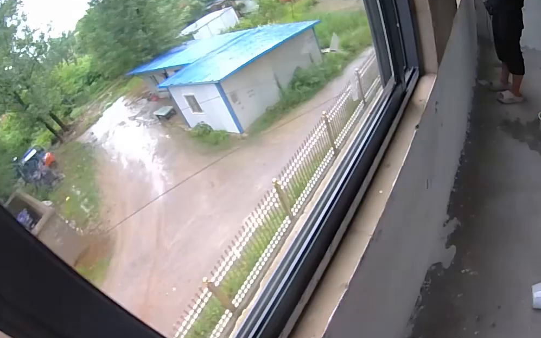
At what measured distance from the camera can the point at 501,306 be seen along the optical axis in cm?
126.8

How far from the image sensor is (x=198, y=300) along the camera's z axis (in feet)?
17.518

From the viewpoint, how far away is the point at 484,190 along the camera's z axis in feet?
5.794

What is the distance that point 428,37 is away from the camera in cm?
101.0
